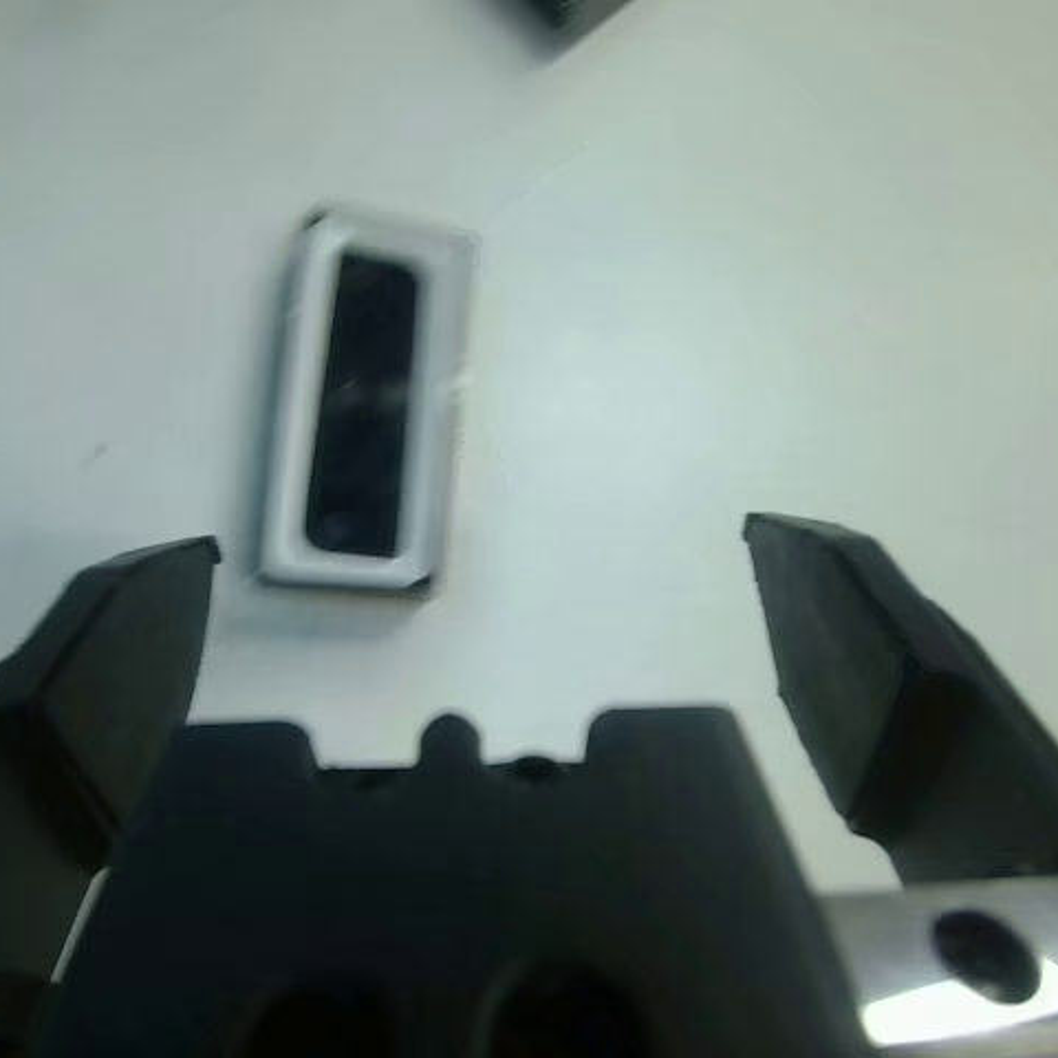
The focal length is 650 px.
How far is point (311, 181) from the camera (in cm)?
20.0
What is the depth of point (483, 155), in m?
0.216
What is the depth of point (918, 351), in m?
0.256
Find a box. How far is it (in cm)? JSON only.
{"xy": [296, 472], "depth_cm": 16.5}
